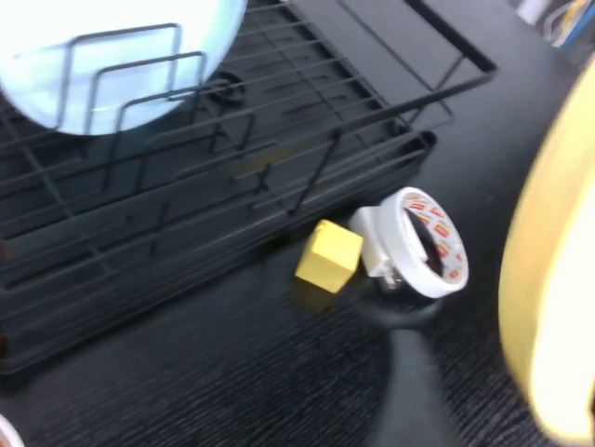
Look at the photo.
Which way, left or right in the camera view, would the small yellow cube seen at 327,254 need to slide to close the horizontal gap with the tape roll?
Right
Suppose the small yellow cube seen at 327,254 stays put and the tape roll gets nudged toward it. Seen from the camera, does the tape roll slide left or right?
Left
